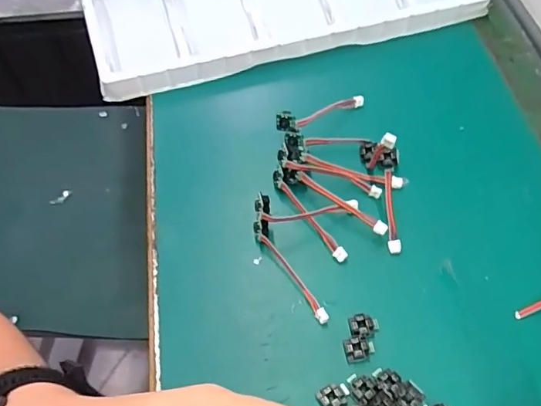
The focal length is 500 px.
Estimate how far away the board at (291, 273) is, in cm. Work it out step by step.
Endpoints: (254, 223), (326, 324)
Real span ≈ 8.3 cm
Apparent span = √((326 − 254)² + (324 − 223)²) = 124 px
Distance = focal length × real span / apparent span = 500 × 8.3 / 124 = 33.5 cm
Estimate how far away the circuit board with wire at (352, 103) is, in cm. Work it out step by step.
Endpoints: (276, 124), (363, 105)
Real span ≈ 7.2 cm
Apparent span = √((363 − 276)² + (124 − 105)²) = 89 px
Distance = focal length × real span / apparent span = 500 × 7.2 / 89 = 40.4 cm
